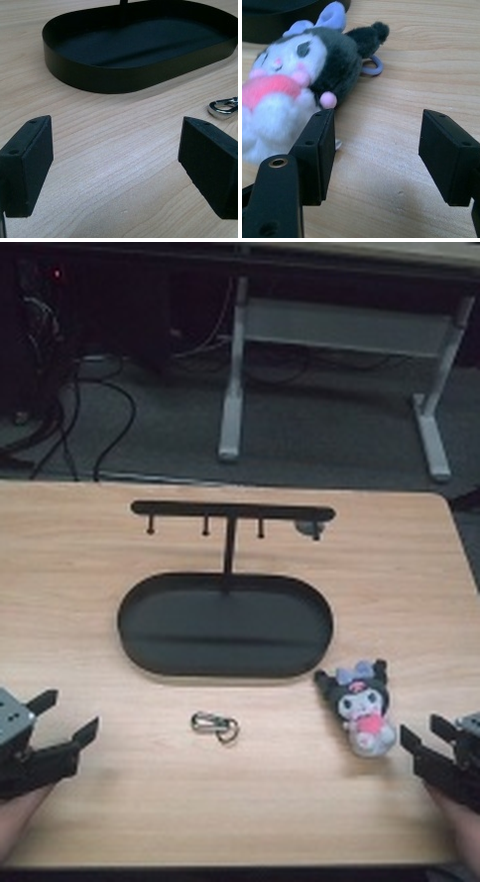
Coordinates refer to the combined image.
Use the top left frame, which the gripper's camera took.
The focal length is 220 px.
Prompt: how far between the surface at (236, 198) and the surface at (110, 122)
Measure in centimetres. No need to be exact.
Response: About 13 cm

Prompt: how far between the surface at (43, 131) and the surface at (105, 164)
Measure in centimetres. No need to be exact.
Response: About 9 cm

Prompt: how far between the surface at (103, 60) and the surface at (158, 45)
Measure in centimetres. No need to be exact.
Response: About 9 cm

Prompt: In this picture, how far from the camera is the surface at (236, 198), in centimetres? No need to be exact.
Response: About 7 cm

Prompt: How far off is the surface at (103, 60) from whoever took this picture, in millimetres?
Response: About 265 mm

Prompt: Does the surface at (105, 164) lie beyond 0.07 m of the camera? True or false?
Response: True

